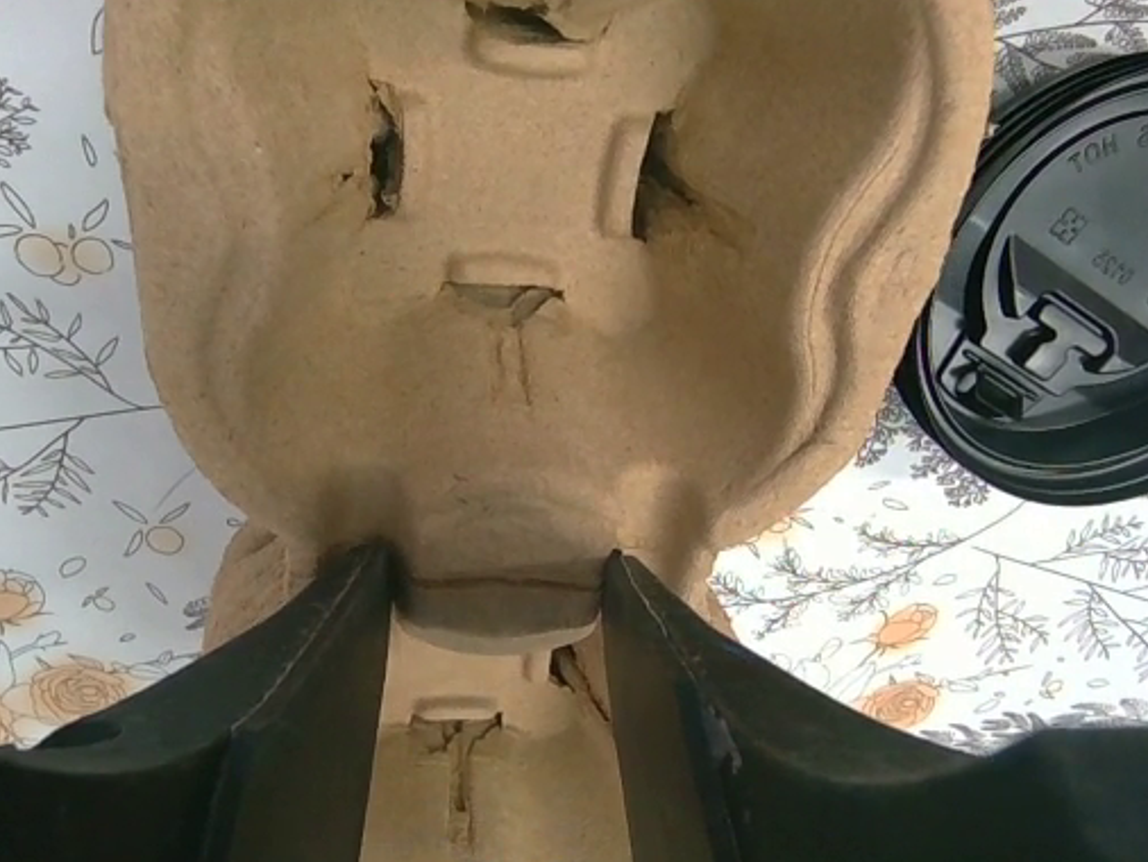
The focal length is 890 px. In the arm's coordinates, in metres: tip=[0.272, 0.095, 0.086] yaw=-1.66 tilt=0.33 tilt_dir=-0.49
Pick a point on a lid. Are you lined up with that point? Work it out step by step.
Lid: at (1074, 364)
Spot straight below the gripper: (495, 571)
Error right in the image: about 0.136 m
Error up in the image: about 0.007 m
Image right, in the arm's axes = (cos(yaw), sin(yaw)) = (cos(-1.66), sin(-1.66)) = (-0.089, -0.996)
Image up, in the arm's axes = (-sin(yaw), cos(yaw)) = (0.996, -0.089)
Move = error right * image right + error up * image up = 0.136 * (-0.089, -0.996) + 0.007 * (0.996, -0.089) = (-0.005, -0.136) m
New position = tip + move = (0.272, 0.095) + (-0.005, -0.136) = (0.267, -0.041) m
Distance to move = sqrt((-0.005)^2 + (-0.136)^2) = 0.136 m
Lined up (within 0.02 m)? 0.136 >= 0.02, so no
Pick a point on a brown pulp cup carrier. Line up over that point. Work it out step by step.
Brown pulp cup carrier: at (538, 216)
Spot straight below the gripper: (495, 571)
Error right in the image: about 0.012 m
Error up in the image: about 0.046 m
Image right, in the arm's axes = (cos(yaw), sin(yaw)) = (cos(-1.66), sin(-1.66)) = (-0.089, -0.996)
Image up, in the arm's axes = (-sin(yaw), cos(yaw)) = (0.996, -0.089)
Move = error right * image right + error up * image up = 0.012 * (-0.089, -0.996) + 0.046 * (0.996, -0.089) = (0.045, -0.016) m
New position = tip + move = (0.272, 0.095) + (0.045, -0.016) = (0.317, 0.079) m
Distance to move = sqrt(0.045^2 + (-0.016)^2) = 0.048 m
Lined up already (within 0.02 m)? 0.048 >= 0.02, so no
